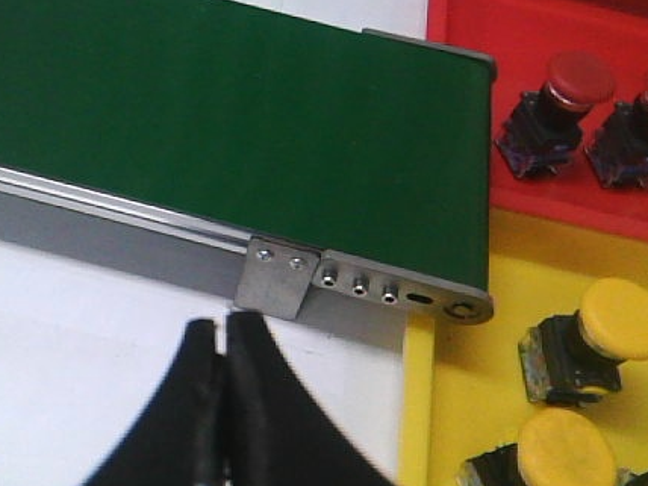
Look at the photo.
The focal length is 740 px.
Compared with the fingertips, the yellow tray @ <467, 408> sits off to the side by 4.9 inches to the right.
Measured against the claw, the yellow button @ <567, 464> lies right.
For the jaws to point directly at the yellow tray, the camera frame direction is down.
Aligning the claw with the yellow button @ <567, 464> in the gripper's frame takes 5.3 inches to the right and 5.4 inches down.
